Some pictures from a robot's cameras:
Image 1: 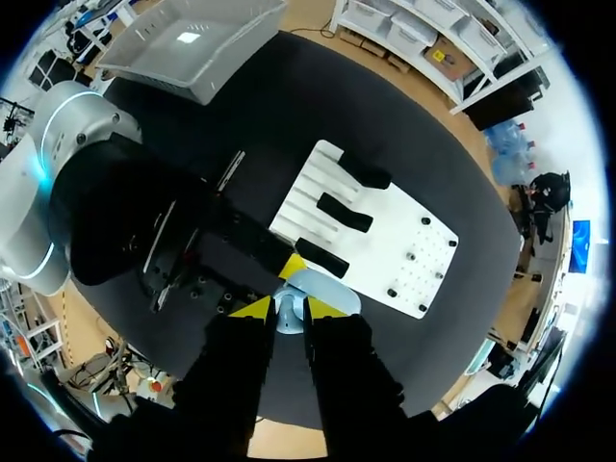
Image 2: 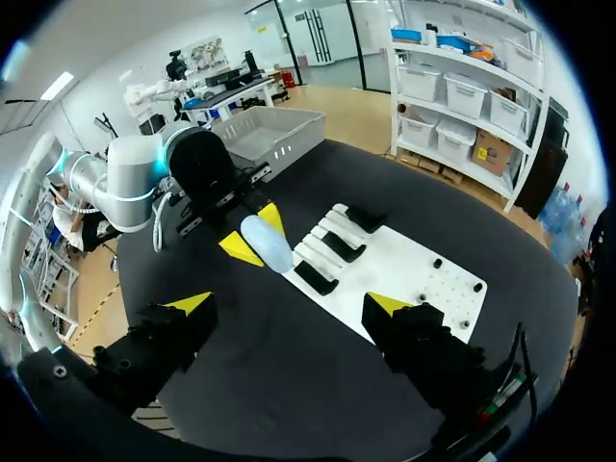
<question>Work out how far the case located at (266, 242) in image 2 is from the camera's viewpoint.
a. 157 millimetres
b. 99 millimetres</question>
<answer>a</answer>
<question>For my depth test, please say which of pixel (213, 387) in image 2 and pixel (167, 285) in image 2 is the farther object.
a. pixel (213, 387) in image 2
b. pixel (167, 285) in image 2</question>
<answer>b</answer>
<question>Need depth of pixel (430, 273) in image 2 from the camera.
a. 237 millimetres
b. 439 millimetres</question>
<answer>a</answer>
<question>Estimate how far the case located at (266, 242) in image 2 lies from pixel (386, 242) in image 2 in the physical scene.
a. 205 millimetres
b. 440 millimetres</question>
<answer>a</answer>
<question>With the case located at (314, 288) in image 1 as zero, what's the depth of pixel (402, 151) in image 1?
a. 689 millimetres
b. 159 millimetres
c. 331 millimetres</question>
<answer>b</answer>
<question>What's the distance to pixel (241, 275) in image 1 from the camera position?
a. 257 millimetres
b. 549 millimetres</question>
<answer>a</answer>
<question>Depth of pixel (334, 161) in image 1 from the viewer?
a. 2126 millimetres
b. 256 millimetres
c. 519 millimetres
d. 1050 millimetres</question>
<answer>b</answer>
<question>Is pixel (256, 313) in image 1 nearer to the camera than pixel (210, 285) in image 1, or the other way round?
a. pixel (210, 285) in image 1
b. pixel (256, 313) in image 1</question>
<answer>b</answer>
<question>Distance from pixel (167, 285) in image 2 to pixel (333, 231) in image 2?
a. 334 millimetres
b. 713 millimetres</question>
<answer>a</answer>
